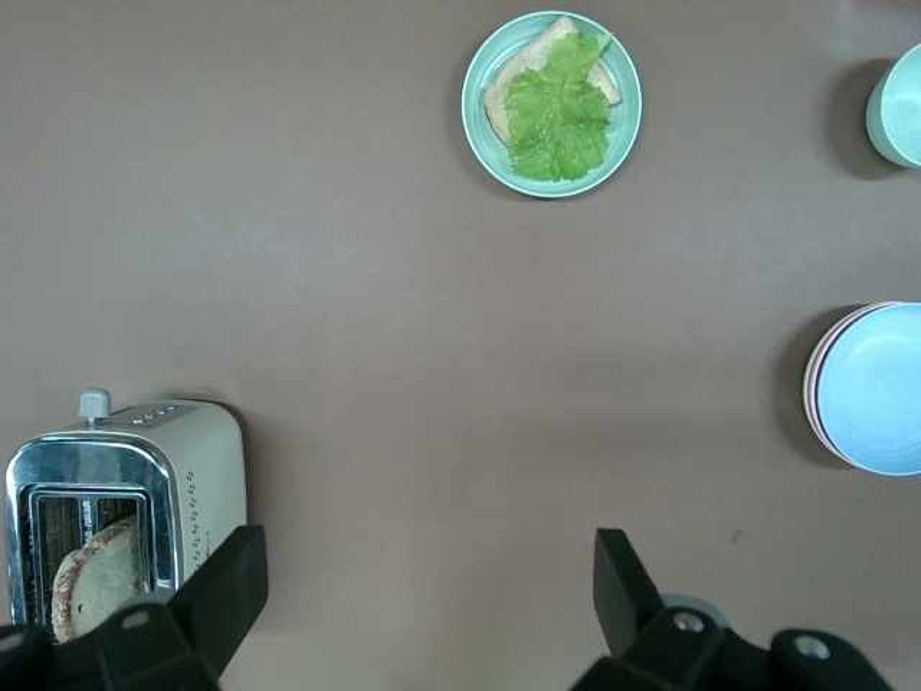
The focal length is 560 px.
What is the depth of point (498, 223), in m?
0.645
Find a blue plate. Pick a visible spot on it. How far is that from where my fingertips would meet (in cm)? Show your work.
Where the fingertips would meet: pixel (430, 562), depth: about 16.4 cm
Blue plate: pixel (877, 386), depth: about 65.6 cm
Forward = object depth - fingertip depth = 65.6 - 16.4 = 49.2 cm
Right of the fingertips: about 49.9 cm
Down from the fingertips: about -2.1 cm
Straight-line distance = sqrt(forward^2 + right^2 + down^2) = sqrt(49.2^2 + 49.9^2 + (-2.1)^2) = 70.1 cm
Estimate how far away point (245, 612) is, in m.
0.138
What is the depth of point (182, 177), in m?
0.635
